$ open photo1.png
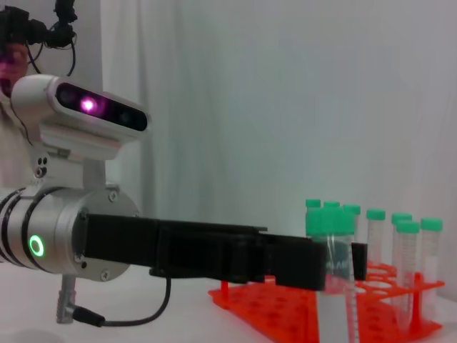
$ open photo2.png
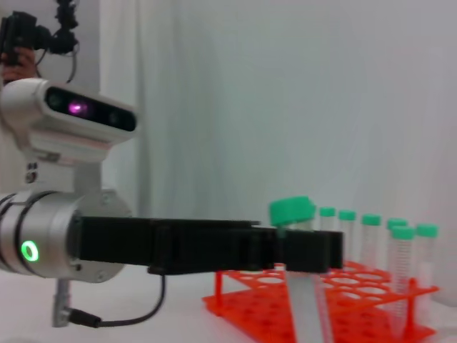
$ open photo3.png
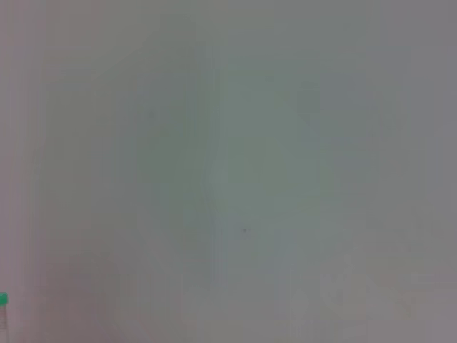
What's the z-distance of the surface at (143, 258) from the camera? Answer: about 51.5 cm
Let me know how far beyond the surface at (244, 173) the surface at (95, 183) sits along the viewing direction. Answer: about 8.6 cm
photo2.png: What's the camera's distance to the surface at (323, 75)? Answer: about 72.8 cm
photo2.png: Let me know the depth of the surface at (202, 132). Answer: about 105.6 cm
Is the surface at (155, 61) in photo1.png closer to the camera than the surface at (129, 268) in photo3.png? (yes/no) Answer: no
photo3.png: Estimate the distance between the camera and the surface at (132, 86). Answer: about 50.6 cm
